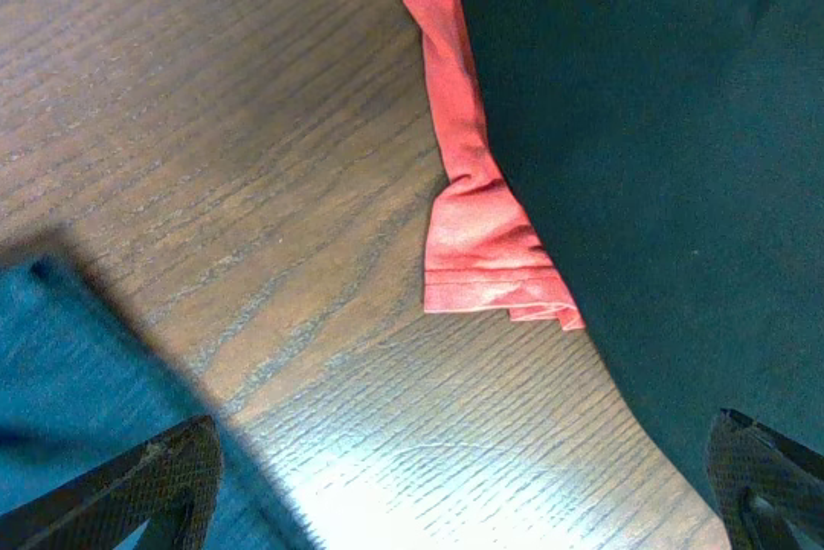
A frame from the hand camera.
How far does the hand have to reach forward to get level with the black garment @ (719,130) (metres)? Return JSON. -> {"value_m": 0.176}
how far left right up down to get on the black garment @ (719,130)
Answer in metres. Return JSON. Positive means right and down. -> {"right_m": 0.125, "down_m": -0.035}
